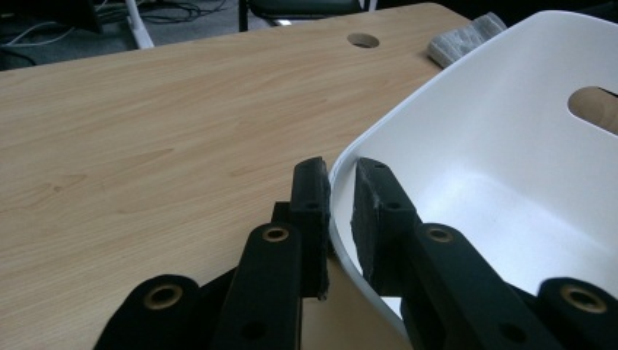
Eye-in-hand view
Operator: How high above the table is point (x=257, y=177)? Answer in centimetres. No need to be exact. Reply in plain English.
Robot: Point (x=257, y=177) is 0 centimetres above the table.
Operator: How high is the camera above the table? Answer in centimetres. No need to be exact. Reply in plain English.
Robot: The camera is 22 centimetres above the table.
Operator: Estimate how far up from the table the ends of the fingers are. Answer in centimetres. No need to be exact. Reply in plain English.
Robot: To bring its tips level with the table, the hand must descend 13 centimetres.
